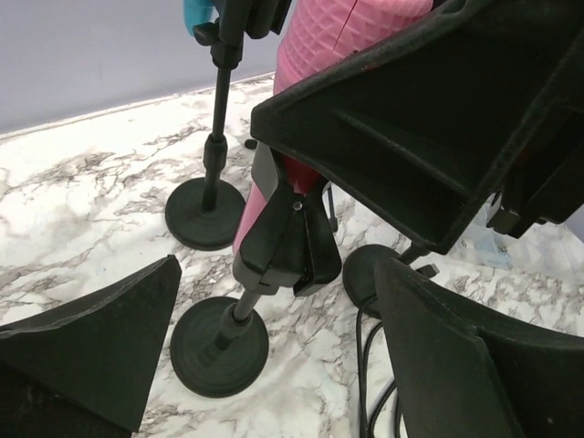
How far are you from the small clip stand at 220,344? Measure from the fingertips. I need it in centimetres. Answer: 27.0 cm
